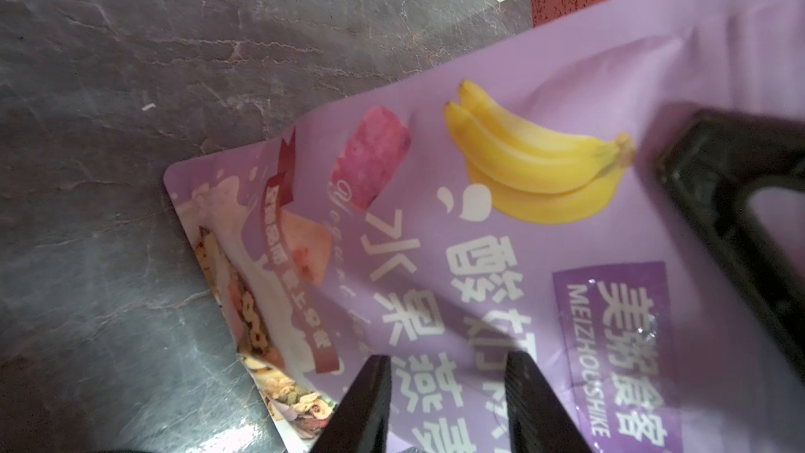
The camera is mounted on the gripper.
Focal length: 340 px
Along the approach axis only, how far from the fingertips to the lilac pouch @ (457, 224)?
About 1.0 centimetres
